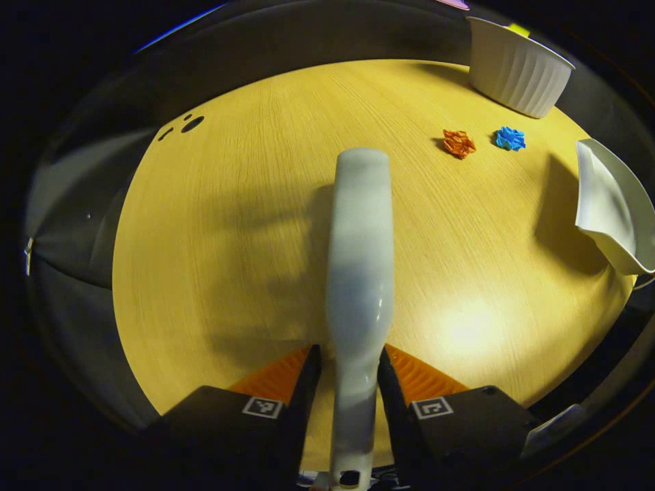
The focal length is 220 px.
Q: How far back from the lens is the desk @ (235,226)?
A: Looks like 18.9 cm.
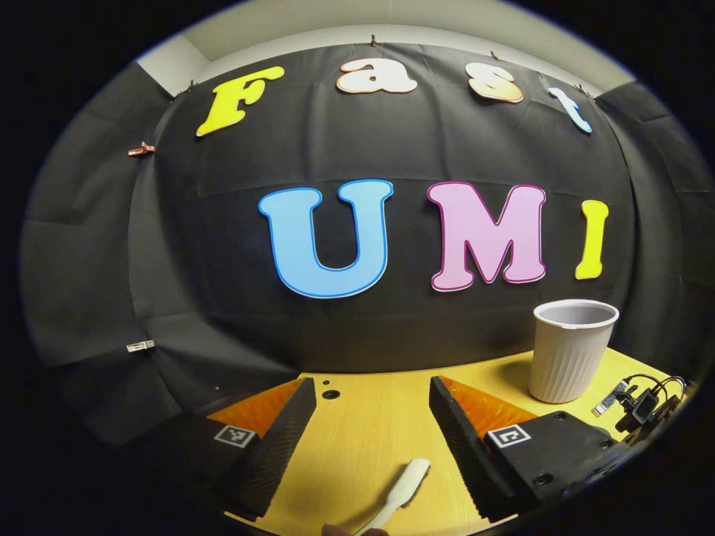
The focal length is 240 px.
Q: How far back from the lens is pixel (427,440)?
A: Looks like 35.6 cm.
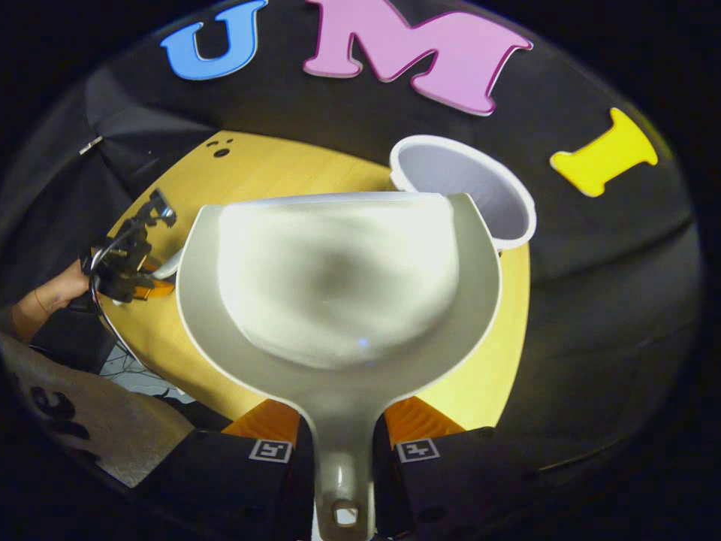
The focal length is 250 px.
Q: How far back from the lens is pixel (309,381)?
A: Looks like 12.4 cm.
